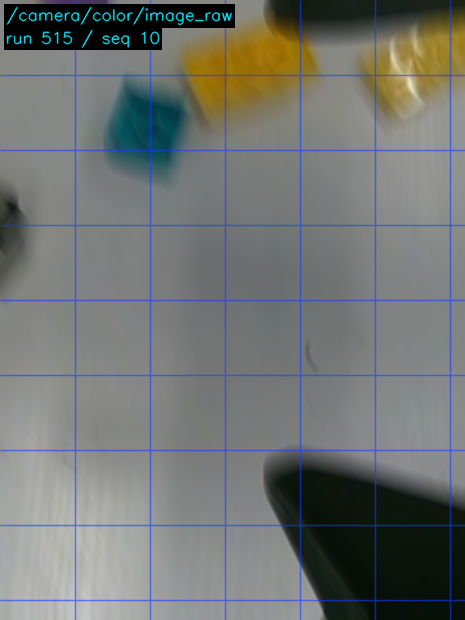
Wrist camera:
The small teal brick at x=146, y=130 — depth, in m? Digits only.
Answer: 0.333
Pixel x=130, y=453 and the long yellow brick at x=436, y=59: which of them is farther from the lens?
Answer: long yellow brick at x=436, y=59
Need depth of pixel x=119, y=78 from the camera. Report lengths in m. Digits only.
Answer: 0.347
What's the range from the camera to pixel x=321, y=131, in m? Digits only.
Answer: 0.360
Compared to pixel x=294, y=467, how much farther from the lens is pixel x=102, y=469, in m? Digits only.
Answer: 0.162
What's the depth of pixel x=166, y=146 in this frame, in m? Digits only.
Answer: 0.331
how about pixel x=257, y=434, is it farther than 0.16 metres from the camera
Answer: yep
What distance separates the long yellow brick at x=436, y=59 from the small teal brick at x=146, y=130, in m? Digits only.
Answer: 0.158
